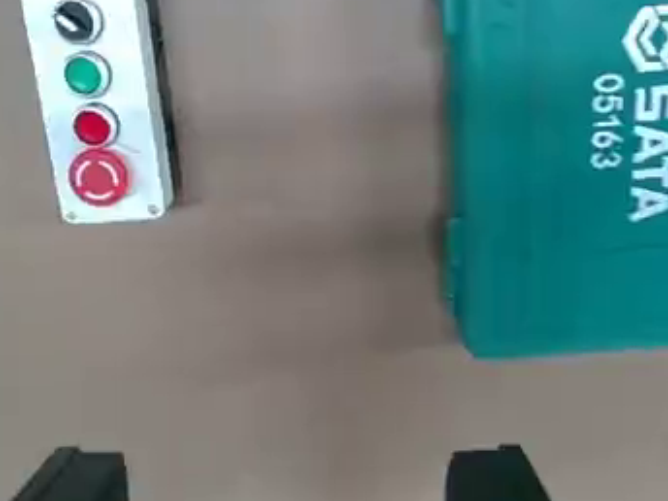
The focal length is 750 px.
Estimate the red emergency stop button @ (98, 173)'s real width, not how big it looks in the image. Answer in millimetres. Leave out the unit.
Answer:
38
